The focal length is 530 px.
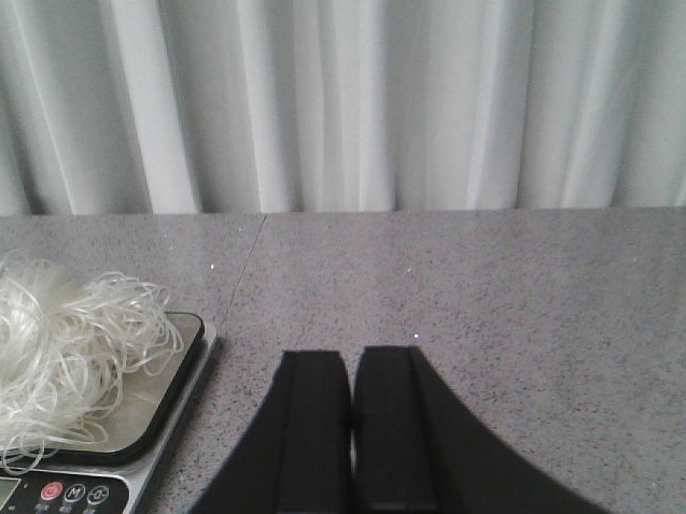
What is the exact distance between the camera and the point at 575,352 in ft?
1.455

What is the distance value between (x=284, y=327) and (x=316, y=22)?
1.157ft

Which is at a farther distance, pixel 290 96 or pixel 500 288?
pixel 290 96

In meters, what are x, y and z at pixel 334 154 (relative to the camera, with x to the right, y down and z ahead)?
(-0.011, -0.133, 0.682)

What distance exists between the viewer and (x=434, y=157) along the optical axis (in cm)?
67.6

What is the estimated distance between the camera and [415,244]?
0.609 meters

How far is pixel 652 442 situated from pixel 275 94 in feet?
1.682

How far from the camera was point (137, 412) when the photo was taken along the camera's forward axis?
35.3 centimetres

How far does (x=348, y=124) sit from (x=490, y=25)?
193 mm

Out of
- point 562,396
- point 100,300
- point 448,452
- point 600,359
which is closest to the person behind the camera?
point 448,452

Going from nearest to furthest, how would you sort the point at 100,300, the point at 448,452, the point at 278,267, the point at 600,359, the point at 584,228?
the point at 448,452
the point at 100,300
the point at 600,359
the point at 278,267
the point at 584,228

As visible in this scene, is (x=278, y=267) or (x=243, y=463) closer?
(x=243, y=463)

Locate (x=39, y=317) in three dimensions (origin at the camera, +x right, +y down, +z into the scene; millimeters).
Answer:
(-197, 39, 347)

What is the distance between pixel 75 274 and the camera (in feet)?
1.905

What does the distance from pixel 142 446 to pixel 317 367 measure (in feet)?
0.945

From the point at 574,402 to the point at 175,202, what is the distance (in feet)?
1.815

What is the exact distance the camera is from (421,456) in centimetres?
7.9

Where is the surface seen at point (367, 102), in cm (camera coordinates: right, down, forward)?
(2.9, -18.3, 62.3)

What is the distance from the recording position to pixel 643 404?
392 millimetres

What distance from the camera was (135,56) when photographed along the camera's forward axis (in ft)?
2.081

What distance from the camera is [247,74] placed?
2.028 ft

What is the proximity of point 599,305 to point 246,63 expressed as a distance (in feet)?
1.499

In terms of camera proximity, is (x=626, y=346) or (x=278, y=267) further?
(x=278, y=267)
